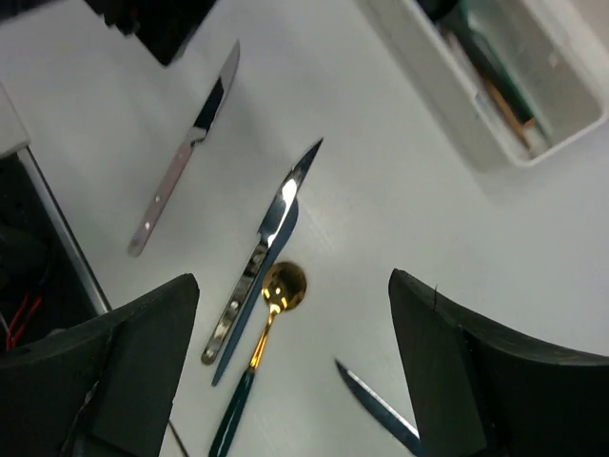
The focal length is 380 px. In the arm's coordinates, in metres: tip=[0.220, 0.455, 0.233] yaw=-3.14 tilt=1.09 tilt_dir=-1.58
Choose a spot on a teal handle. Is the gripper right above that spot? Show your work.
Teal handle: pixel (229, 424)
Spot straight below the gripper: (296, 299)
Gap right in the picture ~ -0.058 m
Gap up in the picture ~ -0.106 m
Picture right, in the arm's axes = (cos(yaw), sin(yaw)) = (cos(-3.14), sin(-3.14)) = (-1.000, -0.002)
Picture up, in the arm's axes = (-sin(yaw), cos(yaw)) = (0.002, -1.000)
Move = gap right * picture right + gap up * picture up = -0.058 * (-1.000, -0.002) + (-0.106) * (0.002, -1.000) = (0.058, 0.106) m
Goal = tip + move = (0.220, 0.455) + (0.058, 0.106) = (0.278, 0.561) m
Distance to move = sqrt(0.058**2 + 0.106**2) = 0.121 m
Lined up (within 0.02 m)? 0.121 >= 0.02, so no
